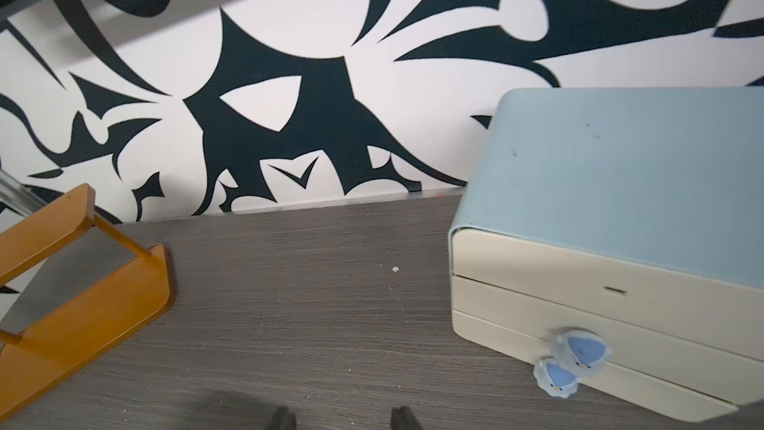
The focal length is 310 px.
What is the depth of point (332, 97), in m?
0.375
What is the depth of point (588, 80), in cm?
31.5
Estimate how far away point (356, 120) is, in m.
0.391
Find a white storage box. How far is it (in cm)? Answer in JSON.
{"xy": [627, 228], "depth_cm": 15.7}
